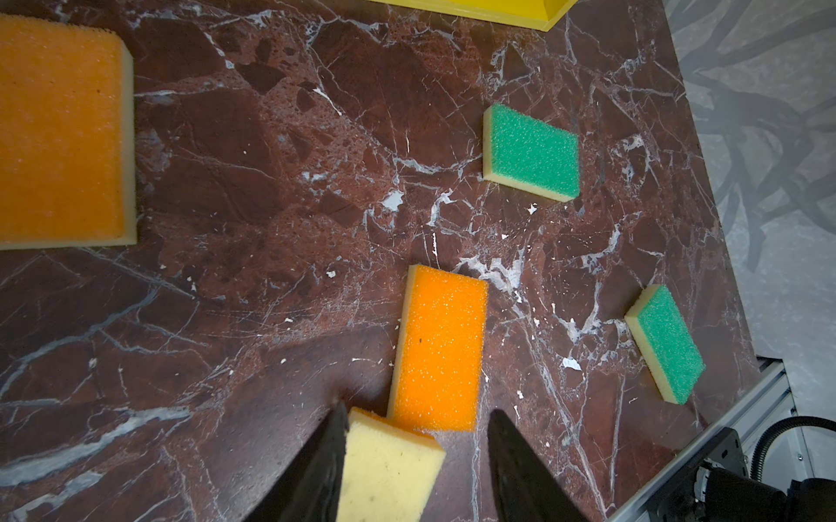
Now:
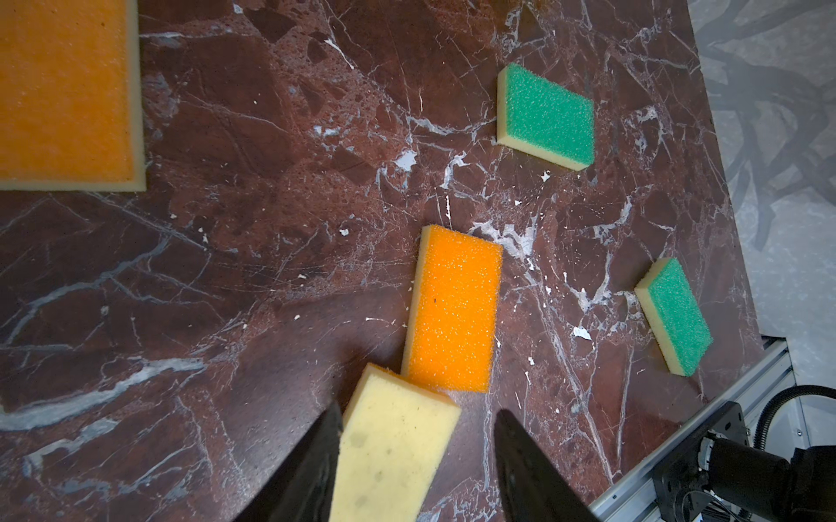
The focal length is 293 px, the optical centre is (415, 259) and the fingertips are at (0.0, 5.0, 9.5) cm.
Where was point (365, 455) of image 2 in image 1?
[348, 503]
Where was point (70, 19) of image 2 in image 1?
[68, 88]
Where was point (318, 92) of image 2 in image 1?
[306, 140]
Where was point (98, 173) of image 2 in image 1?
[89, 232]
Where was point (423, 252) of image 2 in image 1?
[409, 291]
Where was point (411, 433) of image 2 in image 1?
[394, 480]
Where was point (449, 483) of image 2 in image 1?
out of view
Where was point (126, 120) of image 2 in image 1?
[118, 179]
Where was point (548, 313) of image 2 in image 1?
[537, 345]
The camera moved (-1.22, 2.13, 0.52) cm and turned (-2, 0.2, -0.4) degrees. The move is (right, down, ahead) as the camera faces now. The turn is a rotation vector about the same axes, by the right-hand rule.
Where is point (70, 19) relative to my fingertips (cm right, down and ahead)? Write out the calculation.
In image 1: (68, 88)
Lens distortion: small, but non-square pixels can throw off triangulation
Estimated depth ≈ 15.1 cm
Right of the camera ≈ -17.8 cm
Down from the camera ≈ -11.6 cm
Offset = (right, down, depth) - fingertips = (-17.8, -11.6, 15.1) - (0.0, 5.0, 9.5) = (-17.8, -16.6, 5.6) cm
Is that point where the fingertips would close? no
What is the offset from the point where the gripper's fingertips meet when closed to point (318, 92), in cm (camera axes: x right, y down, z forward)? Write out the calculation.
In image 1: (306, 140)
Lens distortion: small, but non-square pixels can throw off triangulation
Estimated depth ≈ 21.9 cm
Right of the camera ≈ -7.3 cm
Down from the camera ≈ -11.7 cm
Offset = (right, down, depth) - fingertips = (-7.3, -11.7, 21.9) - (0.0, 5.0, 9.5) = (-7.3, -16.7, 12.4) cm
Is that point where the fingertips would close? no
